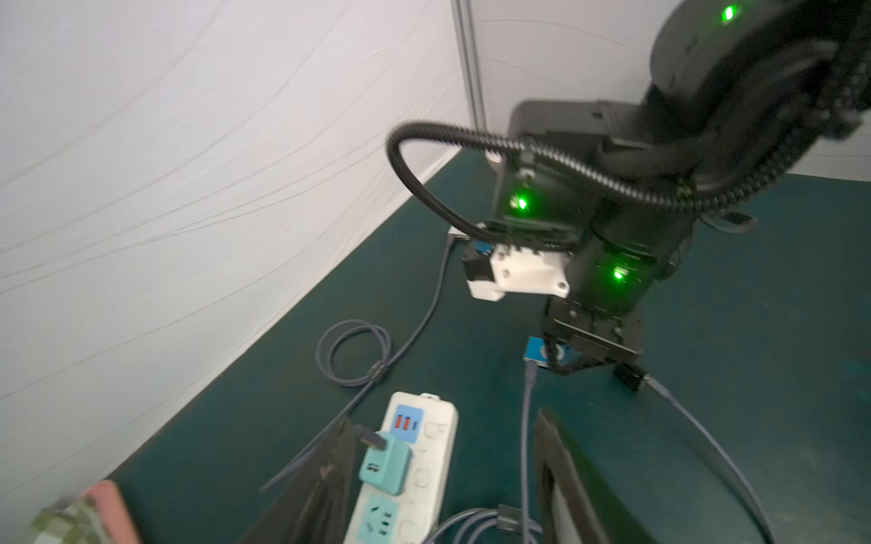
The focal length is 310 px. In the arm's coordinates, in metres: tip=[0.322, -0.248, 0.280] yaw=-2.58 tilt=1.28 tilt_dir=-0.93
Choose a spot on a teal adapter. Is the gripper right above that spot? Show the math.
Teal adapter: pixel (385, 463)
Spot straight below the gripper: (511, 540)
Gap right in the image ≈ -0.096 m
Gap up in the image ≈ 0.045 m
Image right, in the arm's axes = (cos(yaw), sin(yaw)) = (cos(-2.58), sin(-2.58)) = (-0.846, -0.533)
Image up, in the arm's axes = (-sin(yaw), cos(yaw)) = (0.533, -0.846)
Move = gap right * image right + gap up * image up = -0.096 * (-0.846, -0.533) + 0.045 * (0.533, -0.846) = (0.105, 0.013) m
Target = tip + move = (0.322, -0.248) + (0.105, 0.013) = (0.427, -0.235) m
Distance to move = sqrt(0.105^2 + 0.013^2) = 0.106 m
Lined up (within 0.02 m)? 0.106 >= 0.02, so no
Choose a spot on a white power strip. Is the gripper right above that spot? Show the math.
White power strip: pixel (388, 518)
Spot straight below the gripper: (511, 540)
Gap right in the image ≈ -0.109 m
Gap up in the image ≈ 0.015 m
Image right, in the arm's axes = (cos(yaw), sin(yaw)) = (cos(-2.58), sin(-2.58)) = (-0.846, -0.533)
Image up, in the arm's axes = (-sin(yaw), cos(yaw)) = (0.533, -0.846)
Move = gap right * image right + gap up * image up = -0.109 * (-0.846, -0.533) + 0.015 * (0.533, -0.846) = (0.100, 0.045) m
Target = tip + move = (0.322, -0.248) + (0.100, 0.045) = (0.422, -0.203) m
Distance to move = sqrt(0.100^2 + 0.045^2) = 0.110 m
Lined up (within 0.02 m)? 0.110 >= 0.02, so no
